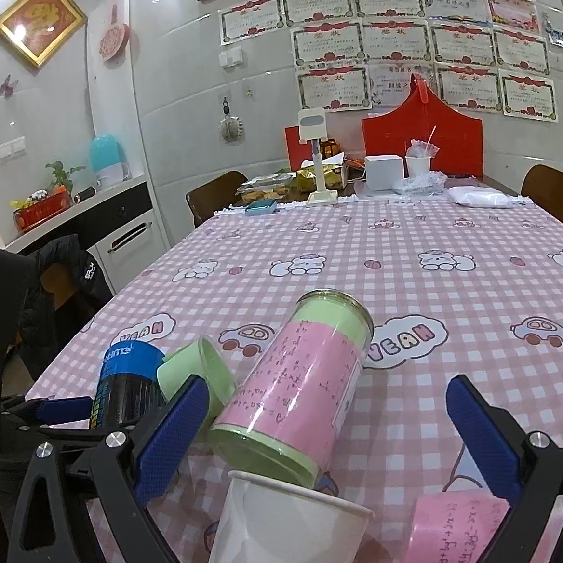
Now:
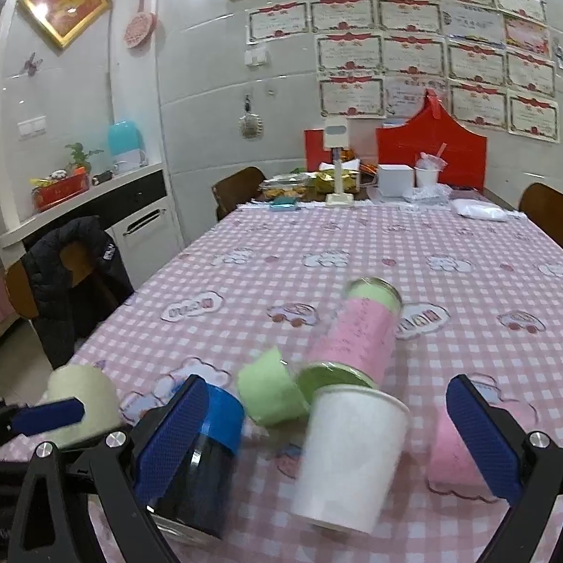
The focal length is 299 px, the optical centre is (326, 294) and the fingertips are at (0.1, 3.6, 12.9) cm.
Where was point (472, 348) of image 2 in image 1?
[477, 376]
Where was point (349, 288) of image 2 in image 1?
[299, 307]
